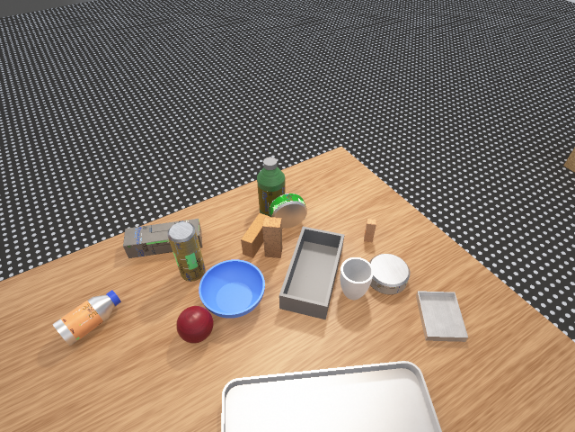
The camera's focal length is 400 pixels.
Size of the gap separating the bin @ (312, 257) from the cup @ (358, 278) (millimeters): 11 mm
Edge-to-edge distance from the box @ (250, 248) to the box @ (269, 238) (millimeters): 13 mm
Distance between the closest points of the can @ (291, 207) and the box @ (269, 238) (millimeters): 48 mm
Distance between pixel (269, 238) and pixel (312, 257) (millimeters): 107 mm
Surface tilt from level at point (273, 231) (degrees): 89°
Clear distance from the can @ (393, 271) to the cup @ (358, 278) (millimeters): 11 mm
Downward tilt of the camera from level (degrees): 46°
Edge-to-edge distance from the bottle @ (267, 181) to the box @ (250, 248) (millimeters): 35 mm
